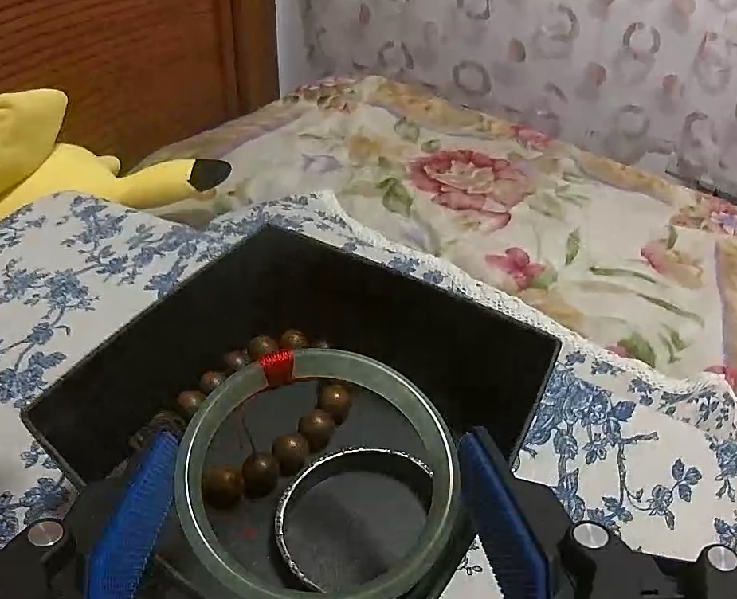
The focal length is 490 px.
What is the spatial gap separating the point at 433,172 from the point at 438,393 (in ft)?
2.827

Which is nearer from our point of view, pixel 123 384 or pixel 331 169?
pixel 123 384

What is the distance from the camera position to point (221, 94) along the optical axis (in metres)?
1.157

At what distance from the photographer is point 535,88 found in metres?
1.718

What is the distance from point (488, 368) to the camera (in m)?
0.174

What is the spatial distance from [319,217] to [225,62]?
2.239 ft

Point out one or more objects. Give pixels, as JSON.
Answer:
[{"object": "narrow silver bangle", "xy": [361, 460]}]

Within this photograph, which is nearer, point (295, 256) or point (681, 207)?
point (295, 256)

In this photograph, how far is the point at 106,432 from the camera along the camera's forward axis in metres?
0.154

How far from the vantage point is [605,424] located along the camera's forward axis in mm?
197

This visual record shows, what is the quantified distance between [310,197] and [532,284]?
382 mm

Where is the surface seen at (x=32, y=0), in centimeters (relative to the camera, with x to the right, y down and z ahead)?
(-56.9, -53.8, 59.0)

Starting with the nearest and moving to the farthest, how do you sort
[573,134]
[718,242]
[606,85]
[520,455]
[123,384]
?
[123,384]
[520,455]
[718,242]
[606,85]
[573,134]

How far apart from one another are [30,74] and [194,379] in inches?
32.59

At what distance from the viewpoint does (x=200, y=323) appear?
18.4cm

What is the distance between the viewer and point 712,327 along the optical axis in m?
0.667

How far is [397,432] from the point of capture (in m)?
0.190

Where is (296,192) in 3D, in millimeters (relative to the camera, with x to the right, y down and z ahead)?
(-126, -192, 858)
